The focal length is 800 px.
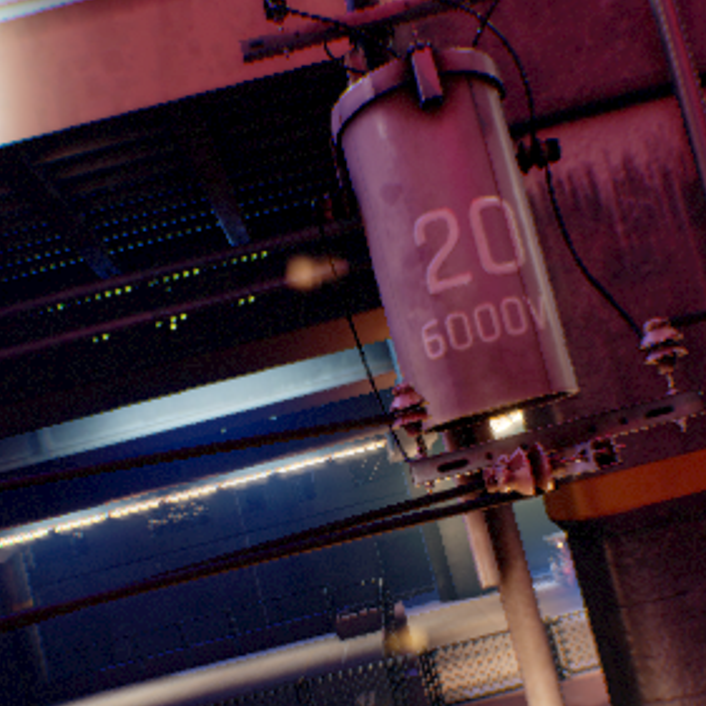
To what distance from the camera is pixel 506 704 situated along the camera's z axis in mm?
14599

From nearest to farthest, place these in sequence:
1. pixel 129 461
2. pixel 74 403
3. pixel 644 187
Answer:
pixel 129 461 < pixel 644 187 < pixel 74 403

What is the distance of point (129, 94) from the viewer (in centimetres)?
786

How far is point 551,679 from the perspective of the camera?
4388 mm

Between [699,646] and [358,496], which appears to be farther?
[358,496]

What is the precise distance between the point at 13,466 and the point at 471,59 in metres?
14.7

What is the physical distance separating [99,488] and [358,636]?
12.6m

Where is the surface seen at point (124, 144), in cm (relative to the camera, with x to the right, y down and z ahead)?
(-233, -204, 875)

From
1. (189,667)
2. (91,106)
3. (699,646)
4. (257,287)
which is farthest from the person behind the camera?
(189,667)

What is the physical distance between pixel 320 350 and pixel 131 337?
2.90 metres

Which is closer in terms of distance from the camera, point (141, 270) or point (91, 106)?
point (91, 106)

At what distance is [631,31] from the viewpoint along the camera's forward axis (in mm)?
6909

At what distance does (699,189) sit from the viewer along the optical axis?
21.5ft

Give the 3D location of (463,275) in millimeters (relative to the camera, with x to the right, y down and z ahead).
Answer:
(493, -312, 3645)

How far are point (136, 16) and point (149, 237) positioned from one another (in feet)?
10.8

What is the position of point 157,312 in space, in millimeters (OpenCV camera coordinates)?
(-2511, -425, 10626)

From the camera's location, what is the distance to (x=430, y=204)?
372 centimetres

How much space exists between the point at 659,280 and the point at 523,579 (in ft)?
10.4

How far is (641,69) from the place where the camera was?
685 cm

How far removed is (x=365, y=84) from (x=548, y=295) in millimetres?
1266

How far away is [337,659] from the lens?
28.3m

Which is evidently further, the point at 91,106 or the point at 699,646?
the point at 91,106

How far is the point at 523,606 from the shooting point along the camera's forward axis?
4.46 metres
